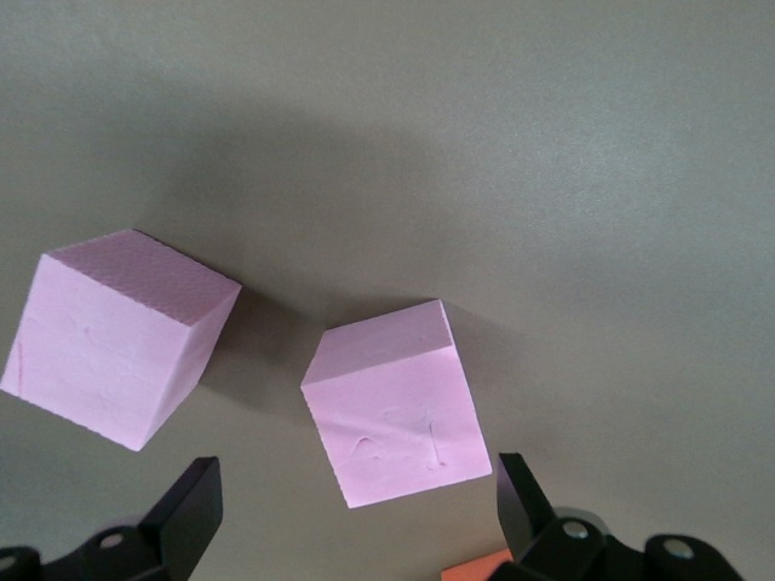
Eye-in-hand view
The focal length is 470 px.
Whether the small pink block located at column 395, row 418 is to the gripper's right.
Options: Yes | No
Yes
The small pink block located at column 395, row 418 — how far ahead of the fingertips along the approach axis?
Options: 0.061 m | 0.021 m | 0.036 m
0.021 m
